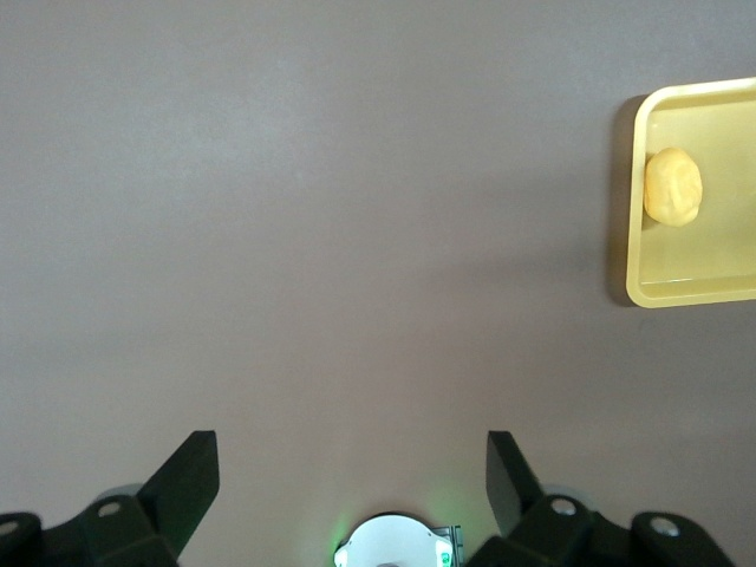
how long the pale yellow potato at (673, 191) is? Answer in a sentence.

Taking its longest dimension, the pale yellow potato at (673, 191) measures about 9.0 centimeters.

What is the distance between the camera and the pale yellow potato at (673, 191)? Answer in a sentence.

The z-distance from the camera to the pale yellow potato at (673, 191) is 52.0 centimeters.

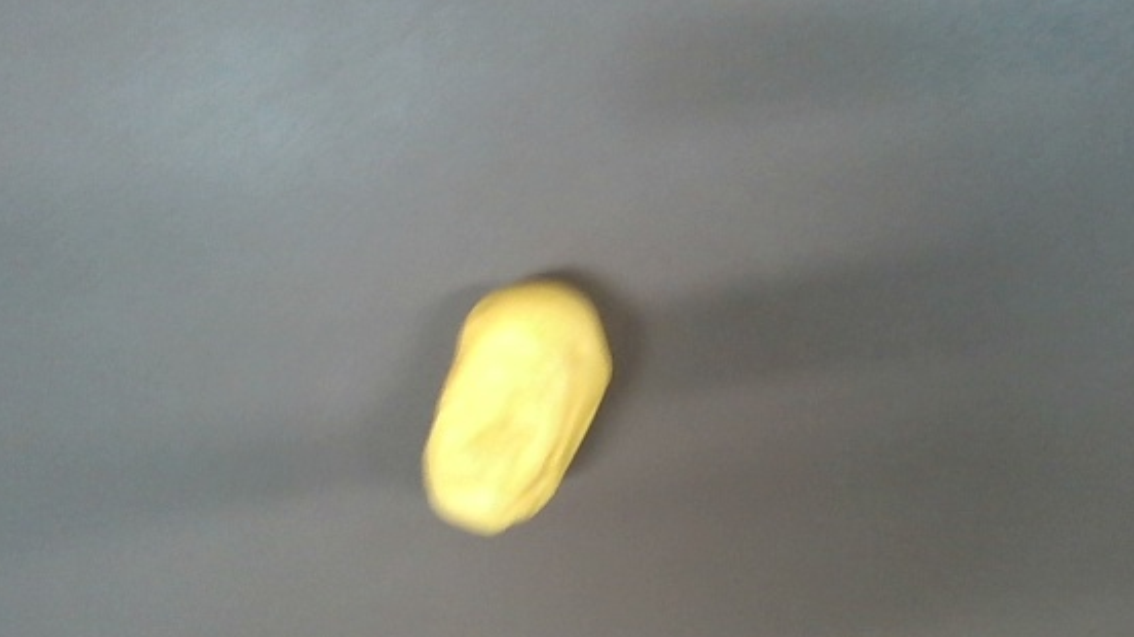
What is the distance between the camera and the pale yellow potato at (526, 379)? Answer in a sentence.

The z-distance from the camera to the pale yellow potato at (526, 379) is 28.0 centimeters.

